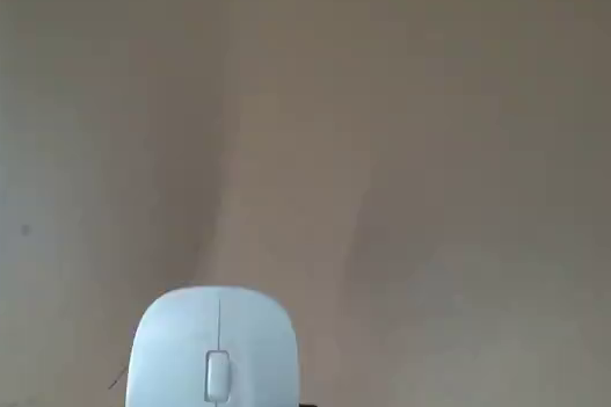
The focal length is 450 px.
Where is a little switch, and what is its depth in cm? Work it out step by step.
Pixel: (218, 360)
Edges: (217, 351), (217, 402)
Size in pixels = 402 - 351 = 51 px
Physical size: about 1.6 cm
Distance = focal length * physical size / size in pixels = 450 * 1.6 / 51 = 14.1 cm
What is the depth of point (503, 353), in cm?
23.5
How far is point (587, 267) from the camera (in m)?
0.220
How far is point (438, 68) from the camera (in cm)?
20.6
